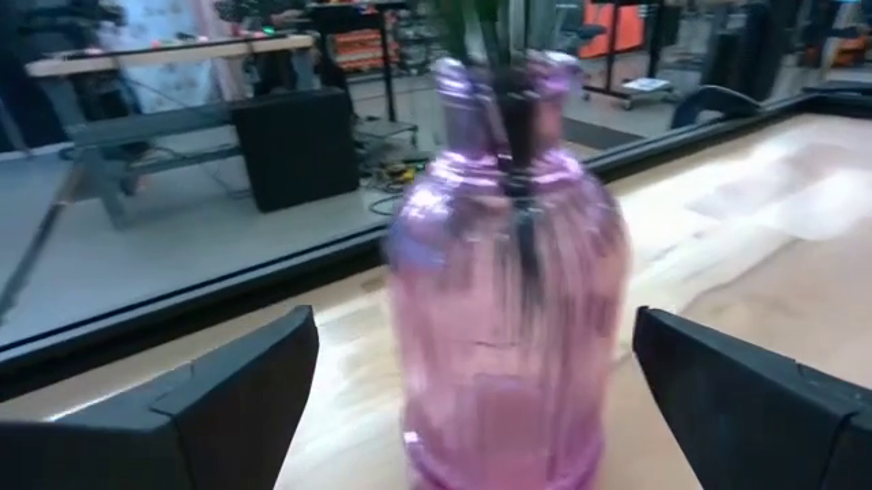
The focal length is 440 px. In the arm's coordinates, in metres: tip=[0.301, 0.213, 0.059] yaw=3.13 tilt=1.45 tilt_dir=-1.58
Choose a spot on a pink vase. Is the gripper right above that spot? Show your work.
Pink vase: pixel (504, 274)
Going straight down, the gripper lands at: (480, 326)
Error right in the image ≈ 0.004 m
Error up in the image ≈ -0.008 m, ignoring height (the point only appears above the landing spot because of the viewpoint)
Image right, in the arm's axes = (cos(yaw), sin(yaw)) = (cos(3.13), sin(3.13)) = (-1.000, 0.012)
Image up, in the arm's axes = (-sin(yaw), cos(yaw)) = (-0.012, -1.000)
Move = error right · image right + error up · image up = 0.004 · (-1.000, 0.012) + (-0.008) · (-0.012, -1.000) = (-0.004, 0.008) m
Goal = tip + move = (0.301, 0.213) + (-0.004, 0.008) = (0.297, 0.221) m
Distance to move = √((-0.004)² + 0.008²) = 0.009 m
Lined up (within 0.02 m)? 0.009 < 0.02, so yes
